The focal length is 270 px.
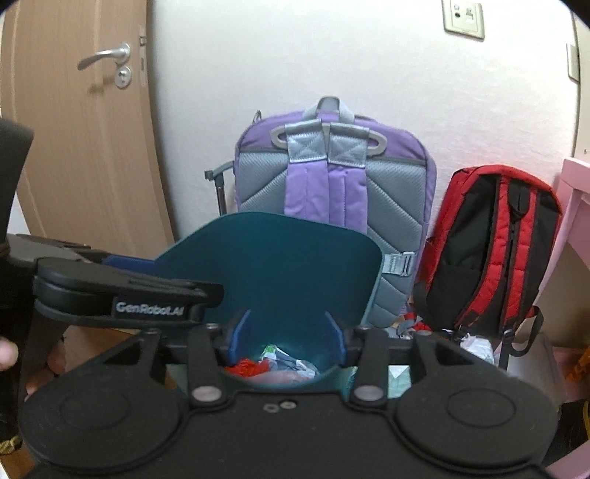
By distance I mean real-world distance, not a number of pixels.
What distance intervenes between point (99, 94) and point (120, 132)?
0.423 feet

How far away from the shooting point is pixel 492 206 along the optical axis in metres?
0.385

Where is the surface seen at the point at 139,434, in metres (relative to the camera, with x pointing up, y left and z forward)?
(-0.036, 0.030, 0.038)

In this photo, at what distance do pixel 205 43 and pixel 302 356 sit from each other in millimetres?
676

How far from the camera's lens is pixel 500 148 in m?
0.383

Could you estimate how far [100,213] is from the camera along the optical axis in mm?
660

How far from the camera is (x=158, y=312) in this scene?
120 mm

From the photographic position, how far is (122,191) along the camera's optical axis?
0.617 meters

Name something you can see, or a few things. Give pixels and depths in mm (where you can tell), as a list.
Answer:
- orange plastic bag [243, 367]
- dark teal trash bin [280, 265]: 377 mm
- pink mesh wad [280, 378]
- wooden door [74, 129]: 518 mm

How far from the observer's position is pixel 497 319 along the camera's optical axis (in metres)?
0.415

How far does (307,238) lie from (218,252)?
11.9cm

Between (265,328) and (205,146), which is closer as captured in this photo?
(265,328)

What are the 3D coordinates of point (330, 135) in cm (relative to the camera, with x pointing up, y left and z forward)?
(13.9, -4.7, 31.3)

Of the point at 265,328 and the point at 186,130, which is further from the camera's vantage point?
the point at 186,130

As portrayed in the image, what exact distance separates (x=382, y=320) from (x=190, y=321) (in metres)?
0.422

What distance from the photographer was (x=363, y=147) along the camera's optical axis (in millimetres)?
309

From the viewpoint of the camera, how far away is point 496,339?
0.440 metres

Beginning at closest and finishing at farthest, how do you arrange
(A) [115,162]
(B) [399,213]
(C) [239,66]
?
(B) [399,213]
(C) [239,66]
(A) [115,162]
